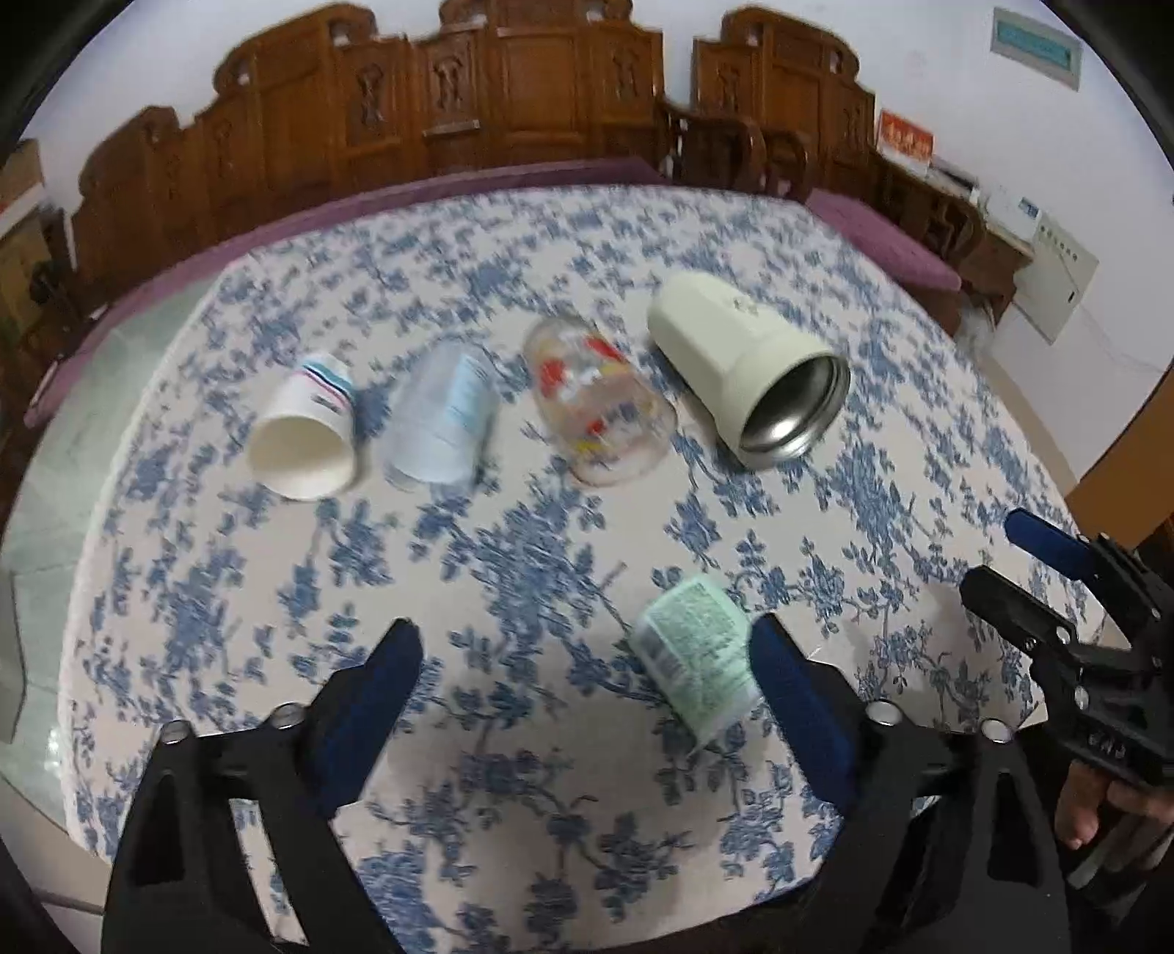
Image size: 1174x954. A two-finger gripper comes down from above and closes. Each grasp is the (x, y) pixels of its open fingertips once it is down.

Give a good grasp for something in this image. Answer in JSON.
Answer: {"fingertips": [[388, 417], [517, 420]]}

